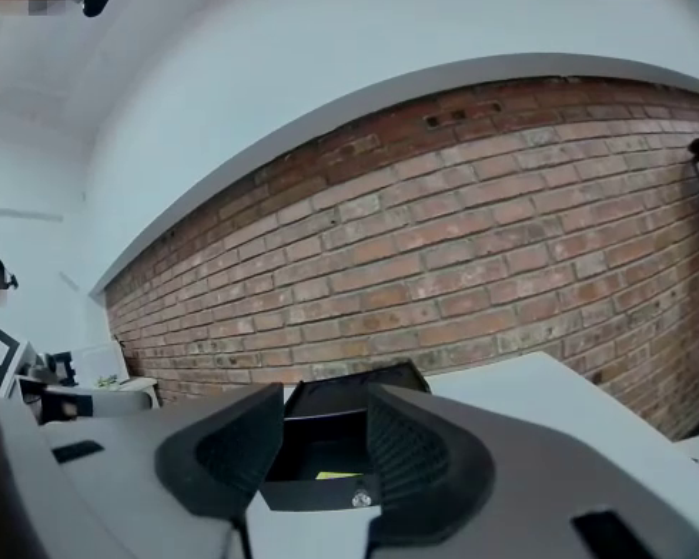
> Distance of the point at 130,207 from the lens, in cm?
67.2 centimetres.
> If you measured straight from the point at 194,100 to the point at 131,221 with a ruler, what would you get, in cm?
59.5 centimetres.
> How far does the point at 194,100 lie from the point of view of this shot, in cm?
55.5 centimetres.
